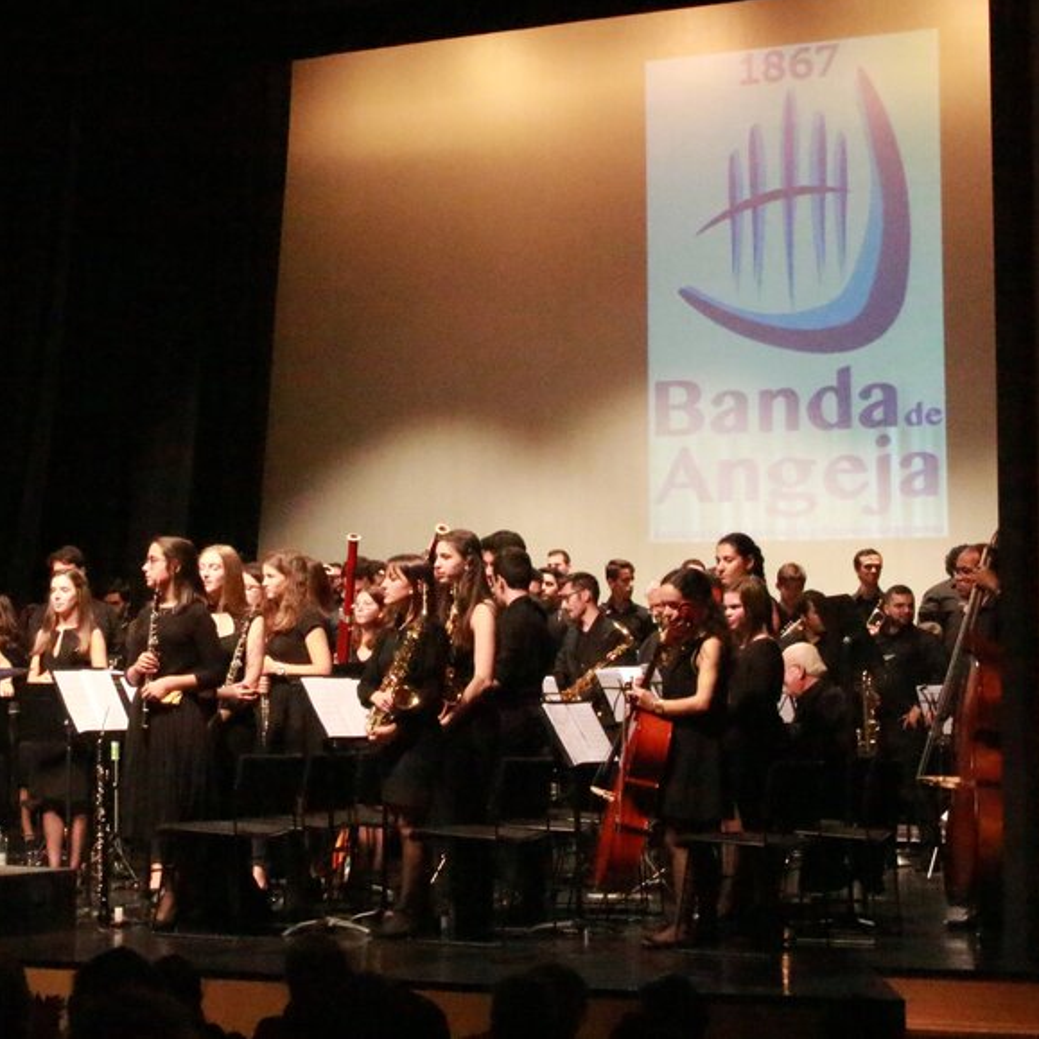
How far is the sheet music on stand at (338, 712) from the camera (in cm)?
800.8
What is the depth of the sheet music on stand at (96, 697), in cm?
812.5
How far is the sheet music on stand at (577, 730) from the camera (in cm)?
828.1
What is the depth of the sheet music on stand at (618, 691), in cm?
887.5
